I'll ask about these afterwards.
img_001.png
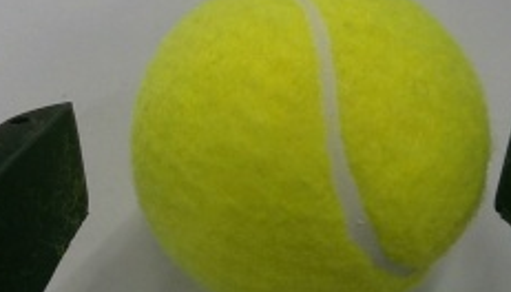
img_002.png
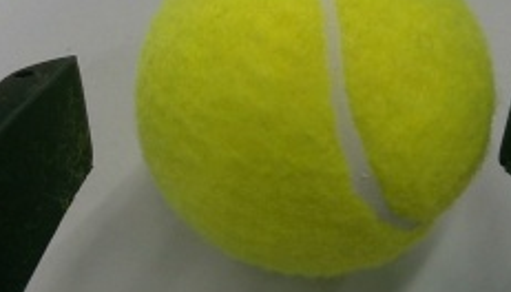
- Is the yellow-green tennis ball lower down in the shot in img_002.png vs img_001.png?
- No.
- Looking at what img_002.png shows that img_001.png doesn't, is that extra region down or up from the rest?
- Down.
